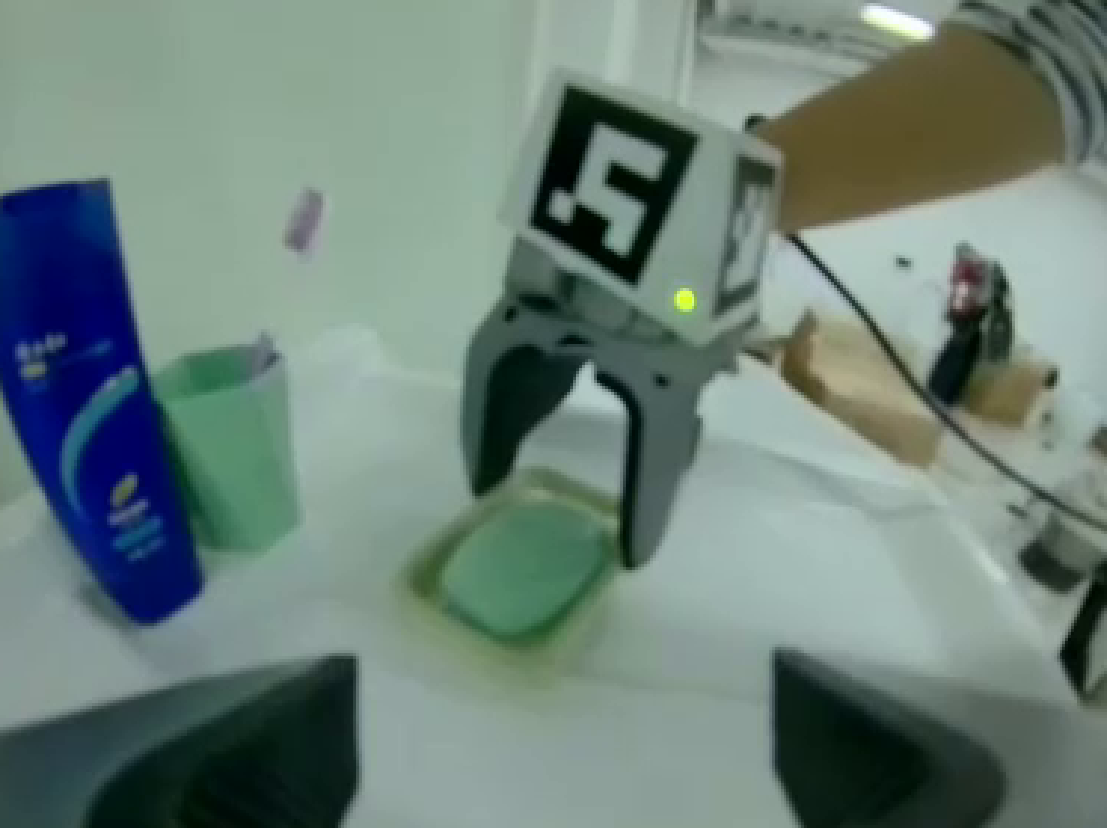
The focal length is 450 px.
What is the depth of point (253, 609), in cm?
17.8
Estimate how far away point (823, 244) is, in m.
3.48
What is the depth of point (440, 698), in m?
0.16
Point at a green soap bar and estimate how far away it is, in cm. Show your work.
Location: (523, 568)
Endpoints: (483, 523), (569, 609)
Apparent size = √((569 − 483)² + (609 − 523)²) = 122 px
Actual size ≈ 5.5 cm
Depth = focal length × actual size ÷ apparent size = 450 × 5.5 ÷ 122 = 20.3 cm
